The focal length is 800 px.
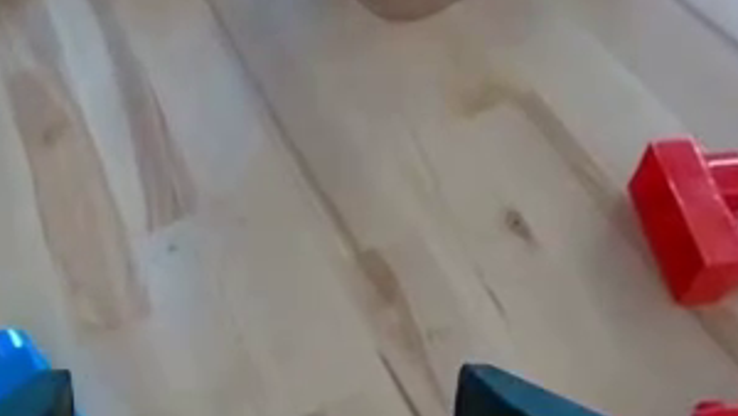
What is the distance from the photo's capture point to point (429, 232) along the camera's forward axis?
0.392m

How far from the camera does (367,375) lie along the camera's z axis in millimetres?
352

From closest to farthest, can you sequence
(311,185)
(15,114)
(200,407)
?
(200,407), (311,185), (15,114)

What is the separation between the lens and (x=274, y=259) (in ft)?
1.285

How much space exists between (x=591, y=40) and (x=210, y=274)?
0.231 m

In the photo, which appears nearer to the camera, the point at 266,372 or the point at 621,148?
the point at 266,372

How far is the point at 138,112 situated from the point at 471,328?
9.09 inches

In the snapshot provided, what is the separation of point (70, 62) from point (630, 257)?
344 millimetres

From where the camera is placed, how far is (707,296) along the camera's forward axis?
353 mm

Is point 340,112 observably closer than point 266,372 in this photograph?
No

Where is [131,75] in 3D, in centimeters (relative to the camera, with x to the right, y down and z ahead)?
(-14.5, -8.2, 47.9)

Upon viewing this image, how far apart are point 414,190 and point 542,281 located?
0.076 m

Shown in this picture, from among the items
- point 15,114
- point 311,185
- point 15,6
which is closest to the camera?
point 311,185

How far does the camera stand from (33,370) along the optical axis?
33.3 centimetres

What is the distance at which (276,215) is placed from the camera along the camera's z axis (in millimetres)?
407

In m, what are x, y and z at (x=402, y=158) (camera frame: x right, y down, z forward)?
(0.014, -0.024, 0.419)

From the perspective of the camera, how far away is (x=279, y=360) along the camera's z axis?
14.14 inches

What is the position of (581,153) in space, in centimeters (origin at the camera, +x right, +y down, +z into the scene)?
(9.7, -2.4, 40.9)

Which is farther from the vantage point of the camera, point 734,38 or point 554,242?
point 734,38

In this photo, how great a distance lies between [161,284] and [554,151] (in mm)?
201

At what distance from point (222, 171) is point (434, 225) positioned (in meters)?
0.117

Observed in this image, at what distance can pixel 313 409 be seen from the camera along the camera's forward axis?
13.55 inches

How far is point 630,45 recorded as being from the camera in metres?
0.446
